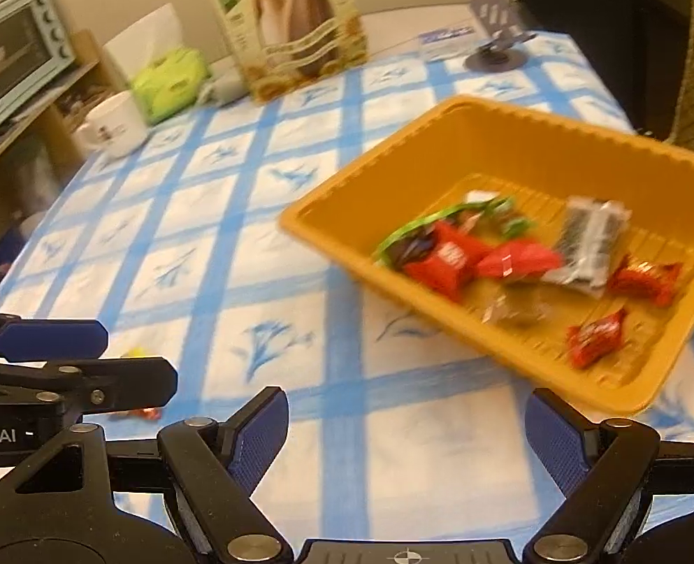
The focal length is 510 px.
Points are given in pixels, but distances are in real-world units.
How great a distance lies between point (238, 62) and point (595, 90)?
47.3 centimetres

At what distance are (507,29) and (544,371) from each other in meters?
0.521

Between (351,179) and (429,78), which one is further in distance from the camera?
(429,78)

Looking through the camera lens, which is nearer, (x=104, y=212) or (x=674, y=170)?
(x=674, y=170)

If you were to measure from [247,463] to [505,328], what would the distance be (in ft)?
0.832

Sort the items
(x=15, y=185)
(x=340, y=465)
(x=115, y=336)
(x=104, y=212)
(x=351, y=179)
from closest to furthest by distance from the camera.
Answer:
(x=340, y=465), (x=351, y=179), (x=115, y=336), (x=104, y=212), (x=15, y=185)

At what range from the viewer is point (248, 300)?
16.61 inches

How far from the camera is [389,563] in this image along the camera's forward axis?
56 millimetres

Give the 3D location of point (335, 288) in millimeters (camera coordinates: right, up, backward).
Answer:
(-9, -5, -401)

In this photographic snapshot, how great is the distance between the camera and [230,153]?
0.638 metres

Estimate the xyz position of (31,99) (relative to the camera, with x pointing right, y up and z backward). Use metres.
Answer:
(-0.914, 0.504, -1.227)

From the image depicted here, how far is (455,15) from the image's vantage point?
826mm

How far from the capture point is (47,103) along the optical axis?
118.4 cm

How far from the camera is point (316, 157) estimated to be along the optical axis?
0.560 metres

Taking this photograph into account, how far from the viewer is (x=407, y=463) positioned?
0.280 metres

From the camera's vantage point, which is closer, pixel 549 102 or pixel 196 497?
pixel 196 497

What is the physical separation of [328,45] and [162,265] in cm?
41.5

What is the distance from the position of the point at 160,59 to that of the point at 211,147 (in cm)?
28.5

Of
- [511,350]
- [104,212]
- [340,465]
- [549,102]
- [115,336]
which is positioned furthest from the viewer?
[104,212]

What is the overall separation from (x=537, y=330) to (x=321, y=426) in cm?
14.9

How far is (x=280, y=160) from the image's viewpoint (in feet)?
1.898

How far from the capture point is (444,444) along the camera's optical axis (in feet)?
0.925

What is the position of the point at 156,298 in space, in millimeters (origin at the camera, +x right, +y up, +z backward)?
(-177, -15, -463)
